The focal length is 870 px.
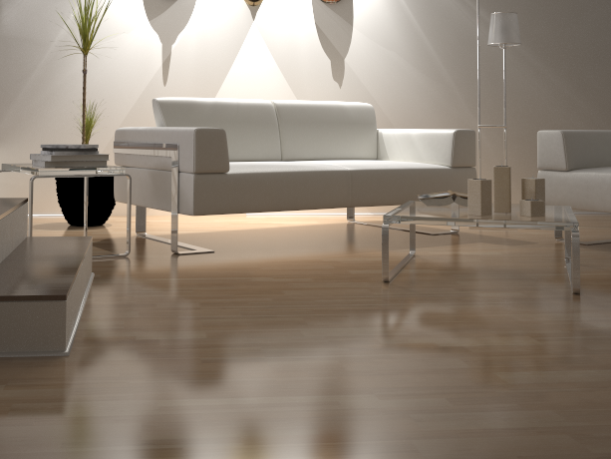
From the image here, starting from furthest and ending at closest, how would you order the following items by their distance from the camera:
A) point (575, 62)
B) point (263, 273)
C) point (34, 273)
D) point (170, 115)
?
point (575, 62)
point (170, 115)
point (263, 273)
point (34, 273)

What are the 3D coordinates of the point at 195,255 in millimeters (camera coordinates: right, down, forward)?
(-497, 116, 3999)

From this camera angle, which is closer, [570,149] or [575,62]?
[570,149]

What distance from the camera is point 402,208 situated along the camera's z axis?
3.72m

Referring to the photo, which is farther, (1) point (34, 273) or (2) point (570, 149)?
(2) point (570, 149)

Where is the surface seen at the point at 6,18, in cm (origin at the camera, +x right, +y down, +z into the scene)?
(-194, -135, 541)

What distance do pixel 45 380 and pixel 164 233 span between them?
2757 millimetres

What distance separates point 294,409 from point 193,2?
4222 millimetres

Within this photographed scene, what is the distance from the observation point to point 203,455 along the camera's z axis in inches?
64.2

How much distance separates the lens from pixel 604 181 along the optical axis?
432 cm

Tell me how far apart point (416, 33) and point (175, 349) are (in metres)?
4.09

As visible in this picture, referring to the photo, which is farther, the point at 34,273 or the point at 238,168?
the point at 238,168

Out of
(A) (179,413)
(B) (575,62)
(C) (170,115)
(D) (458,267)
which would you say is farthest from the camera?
(B) (575,62)

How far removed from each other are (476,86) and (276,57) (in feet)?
4.62

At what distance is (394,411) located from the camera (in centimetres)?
190

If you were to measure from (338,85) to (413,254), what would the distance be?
2094mm

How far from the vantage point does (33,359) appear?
7.28 ft

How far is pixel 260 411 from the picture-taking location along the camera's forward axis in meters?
1.88

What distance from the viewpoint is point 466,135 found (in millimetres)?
4819

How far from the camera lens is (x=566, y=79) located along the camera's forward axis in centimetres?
616

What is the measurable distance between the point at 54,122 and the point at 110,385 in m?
3.86

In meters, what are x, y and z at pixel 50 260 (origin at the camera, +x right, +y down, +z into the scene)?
(-0.82, 0.10, 2.80)

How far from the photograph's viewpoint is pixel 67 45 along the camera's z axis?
18.1ft
